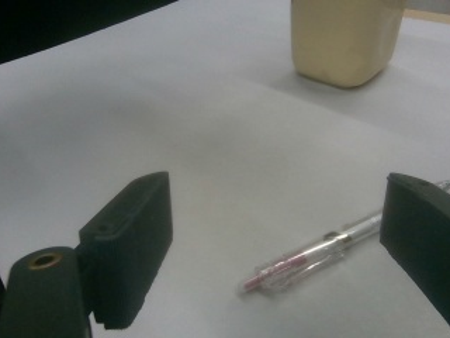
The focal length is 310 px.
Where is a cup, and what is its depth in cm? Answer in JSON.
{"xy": [345, 42], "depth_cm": 25.9}
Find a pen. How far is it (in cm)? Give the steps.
Position in the image: (317, 257)
Edge pixels: (307, 244), (319, 270)
Span in pixels = sqrt((319 - 307)^2 + (270 - 244)^2) = 29 px
Real span: about 1.5 cm
Distance from the camera = focal length * real span / span in pixels = 310 * 1.5 / 29 = 16.0 cm
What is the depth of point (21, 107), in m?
0.33
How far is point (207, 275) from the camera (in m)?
0.17
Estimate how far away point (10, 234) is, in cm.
20.4
